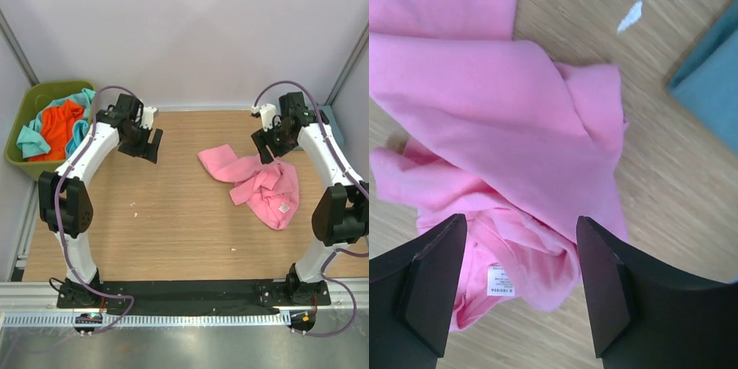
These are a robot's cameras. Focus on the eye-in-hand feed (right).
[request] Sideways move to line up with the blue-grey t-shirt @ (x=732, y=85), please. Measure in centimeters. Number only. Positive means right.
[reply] 17.9
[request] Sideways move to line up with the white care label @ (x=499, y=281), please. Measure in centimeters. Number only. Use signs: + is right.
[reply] -2.5
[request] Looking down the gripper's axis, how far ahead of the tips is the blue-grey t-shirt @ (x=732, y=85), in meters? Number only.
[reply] 0.146
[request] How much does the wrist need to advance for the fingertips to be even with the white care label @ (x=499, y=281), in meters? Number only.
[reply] 0.048
